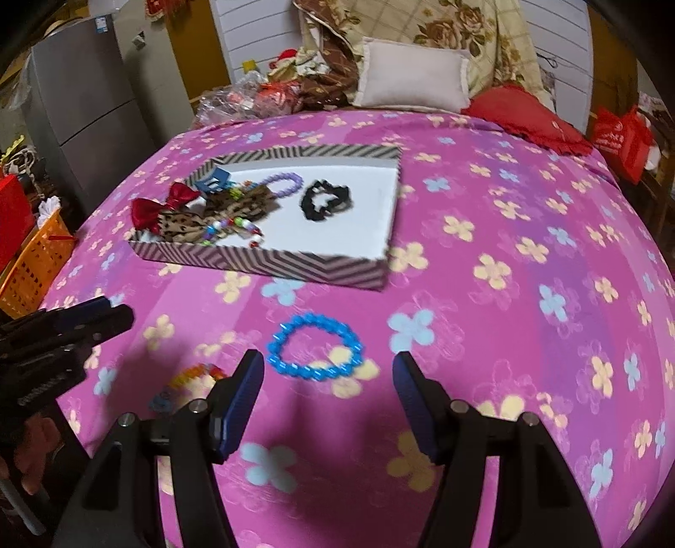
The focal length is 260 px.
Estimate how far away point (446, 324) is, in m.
0.181
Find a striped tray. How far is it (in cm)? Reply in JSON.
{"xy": [359, 272], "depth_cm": 19.6}
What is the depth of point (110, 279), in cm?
29.2
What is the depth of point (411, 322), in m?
0.187
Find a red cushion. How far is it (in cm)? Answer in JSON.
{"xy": [507, 105], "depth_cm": 45.4}
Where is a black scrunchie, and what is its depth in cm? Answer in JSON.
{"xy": [341, 202], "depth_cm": 27.1}
